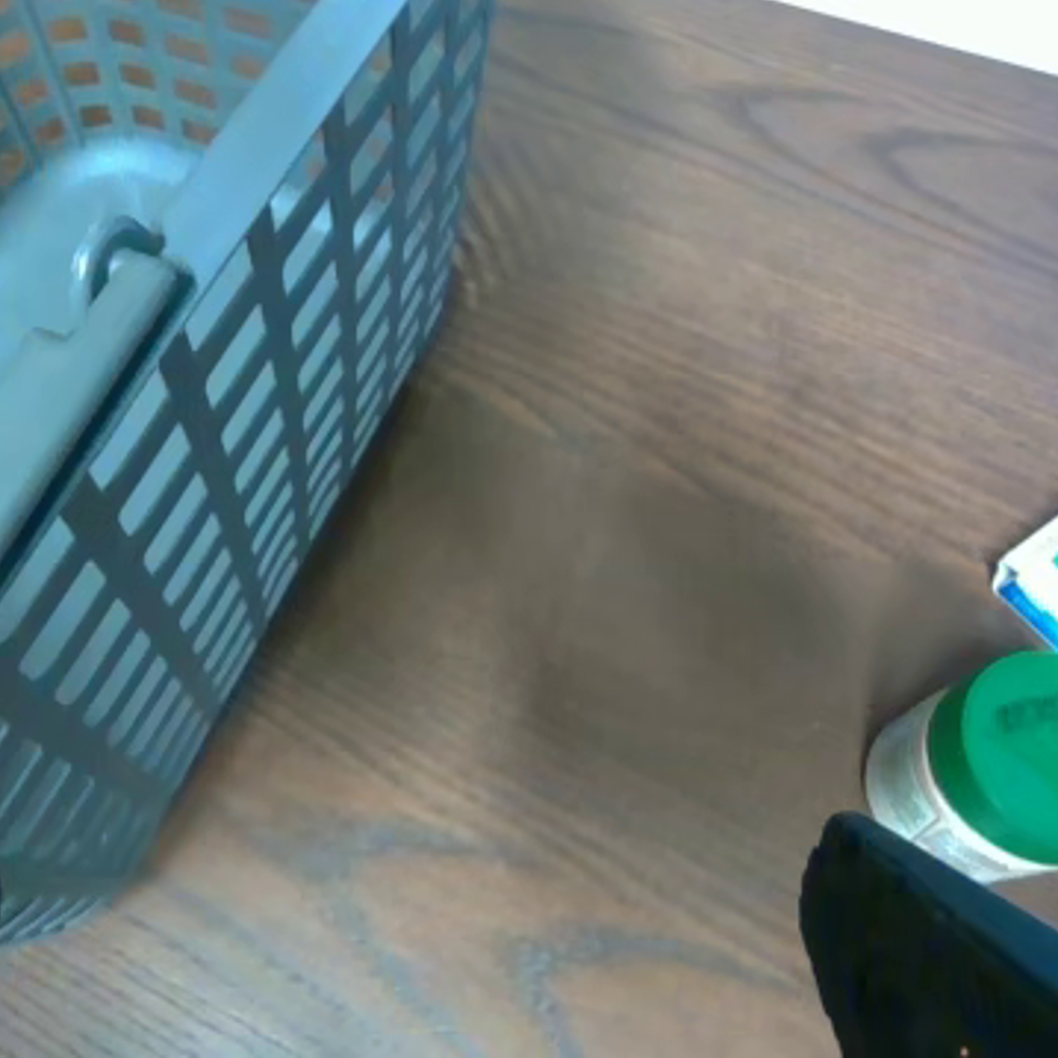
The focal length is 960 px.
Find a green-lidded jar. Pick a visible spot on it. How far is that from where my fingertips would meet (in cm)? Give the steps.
Where the fingertips would meet: pixel (392, 868), depth ≈ 9.5 cm
Green-lidded jar: pixel (1021, 773), depth ≈ 29.7 cm
Forward = object depth − fingertip depth = 29.7 − 9.5 = 20.2 cm
Right of the fingertips ≈ 19.5 cm
Down from the fingertips ≈ 4.3 cm
Straight-line distance = √(forward² + right² + down²) = √(20.2² + 19.5² + 4.3²) = 28.4 cm
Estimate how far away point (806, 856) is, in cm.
36.8
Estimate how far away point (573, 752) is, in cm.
38.9
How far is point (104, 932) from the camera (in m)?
0.37
